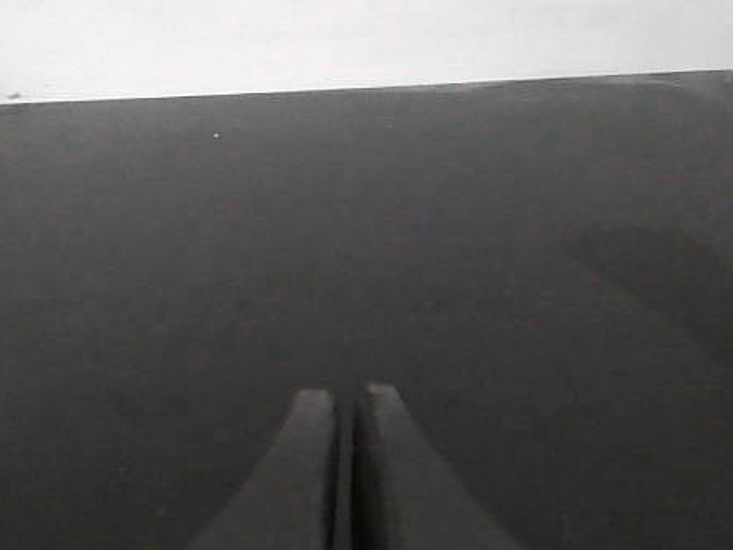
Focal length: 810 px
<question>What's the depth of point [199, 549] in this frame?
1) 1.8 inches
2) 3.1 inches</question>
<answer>2</answer>
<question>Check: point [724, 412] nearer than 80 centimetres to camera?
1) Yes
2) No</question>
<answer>1</answer>
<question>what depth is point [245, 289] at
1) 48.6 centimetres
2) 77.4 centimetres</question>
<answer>1</answer>
